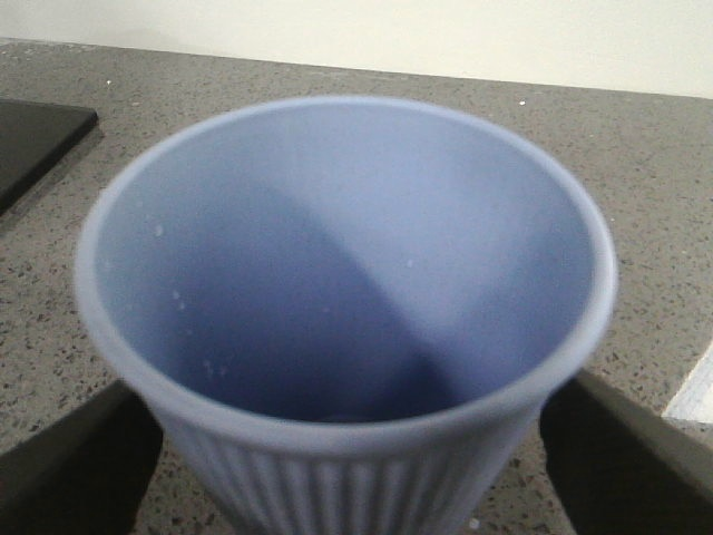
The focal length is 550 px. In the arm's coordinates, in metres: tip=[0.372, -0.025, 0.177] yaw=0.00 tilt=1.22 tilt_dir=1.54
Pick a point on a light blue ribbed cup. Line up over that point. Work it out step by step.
Light blue ribbed cup: pixel (347, 290)
Where the gripper would land: (350, 532)
Error right in the image ≈ -0.005 m
Error up in the image ≈ 0.026 m
Image right, in the arm's axes = (cos(yaw), sin(yaw)) = (cos(0.00), sin(0.00)) = (1.000, 0.000)
Image up, in the arm's axes = (-sin(yaw), cos(yaw)) = (0.000, 1.000)
Move = error right × image right + error up × image up = -0.005 × (1.000, 0.000) + 0.026 × (0.000, 1.000) = (-0.005, 0.026) m
Target = tip + move = (0.372, -0.025) + (-0.005, 0.026) = (0.367, 0.001) m
Length of the move = √((-0.005)² + 0.026²) = 0.026 m
Lined up before moving (within 0.02 m)? 0.026 ≥ 0.02, so no
